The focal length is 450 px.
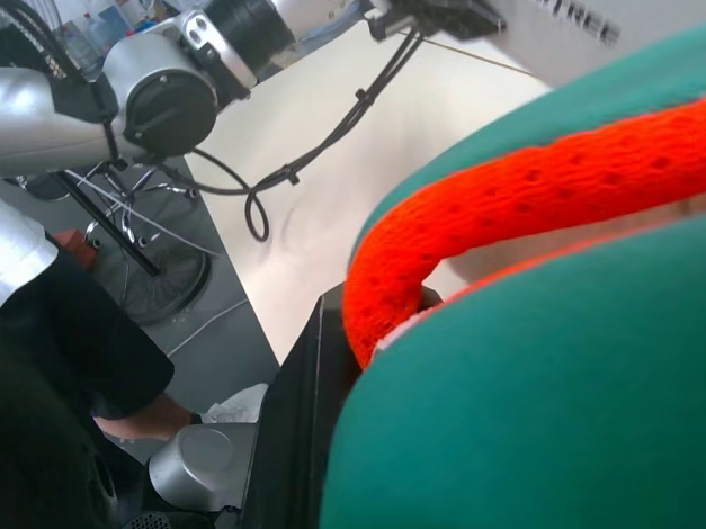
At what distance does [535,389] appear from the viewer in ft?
0.19

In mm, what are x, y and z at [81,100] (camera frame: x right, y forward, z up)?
(-164, 261, 99)

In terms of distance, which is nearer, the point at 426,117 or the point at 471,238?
the point at 471,238

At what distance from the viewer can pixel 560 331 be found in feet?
0.19

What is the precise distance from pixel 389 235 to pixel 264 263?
344 mm

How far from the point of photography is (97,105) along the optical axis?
0.26 metres

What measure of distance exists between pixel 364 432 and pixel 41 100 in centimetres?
29.5

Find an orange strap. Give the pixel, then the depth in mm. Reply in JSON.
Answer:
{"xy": [520, 207], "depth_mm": 61}

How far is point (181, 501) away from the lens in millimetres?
398

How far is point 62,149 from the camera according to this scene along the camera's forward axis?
0.27 meters

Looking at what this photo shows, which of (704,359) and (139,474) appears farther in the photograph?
(139,474)

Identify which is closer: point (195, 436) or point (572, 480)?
point (572, 480)

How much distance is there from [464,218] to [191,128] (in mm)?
267

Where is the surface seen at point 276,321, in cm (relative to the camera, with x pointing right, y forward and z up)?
(-6.0, 34.5, -4.4)

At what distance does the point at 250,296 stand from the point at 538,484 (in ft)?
1.11

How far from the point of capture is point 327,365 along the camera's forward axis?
64 mm

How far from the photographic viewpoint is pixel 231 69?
0.920ft

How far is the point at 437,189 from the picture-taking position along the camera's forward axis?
61 mm
